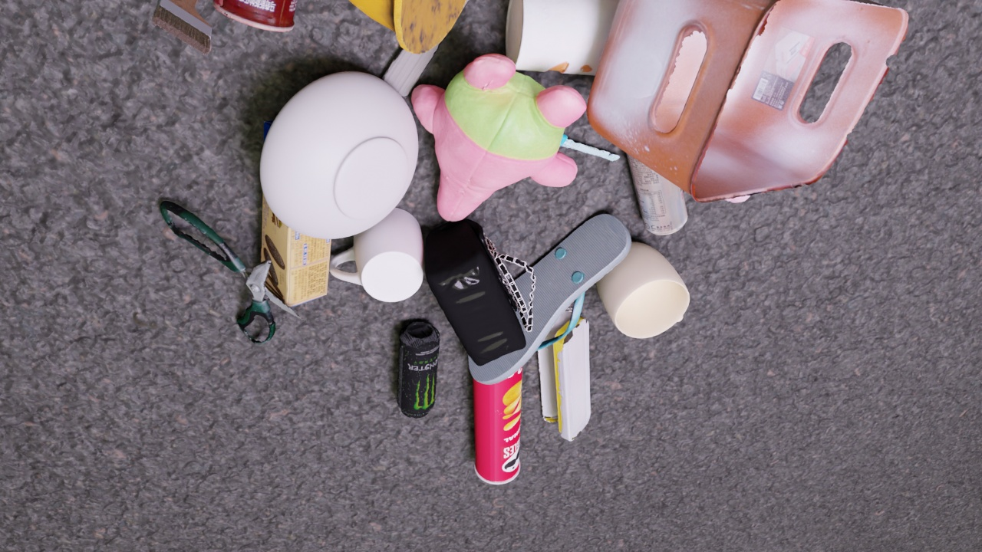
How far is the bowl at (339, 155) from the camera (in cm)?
70.2
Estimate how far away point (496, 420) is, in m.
0.96
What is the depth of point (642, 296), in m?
0.84
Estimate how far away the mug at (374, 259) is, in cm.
80.3
